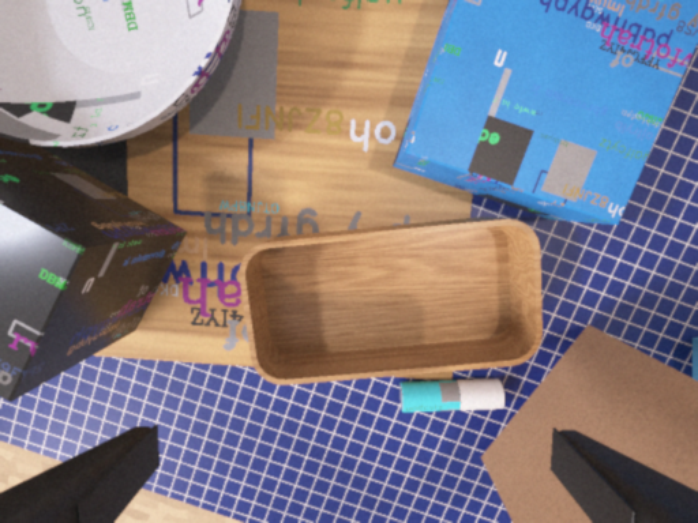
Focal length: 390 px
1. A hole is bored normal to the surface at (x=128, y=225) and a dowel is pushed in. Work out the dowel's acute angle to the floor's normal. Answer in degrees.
90
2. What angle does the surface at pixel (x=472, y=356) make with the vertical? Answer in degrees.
0
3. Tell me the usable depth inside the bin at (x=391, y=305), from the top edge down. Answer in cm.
3
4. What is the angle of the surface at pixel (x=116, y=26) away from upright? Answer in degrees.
90
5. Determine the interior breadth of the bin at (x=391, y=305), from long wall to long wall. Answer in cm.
6
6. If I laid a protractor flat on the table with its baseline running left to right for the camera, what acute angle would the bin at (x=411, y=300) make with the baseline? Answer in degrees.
6
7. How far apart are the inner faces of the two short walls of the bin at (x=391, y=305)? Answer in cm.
12
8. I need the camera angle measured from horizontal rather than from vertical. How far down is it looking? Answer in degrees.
81
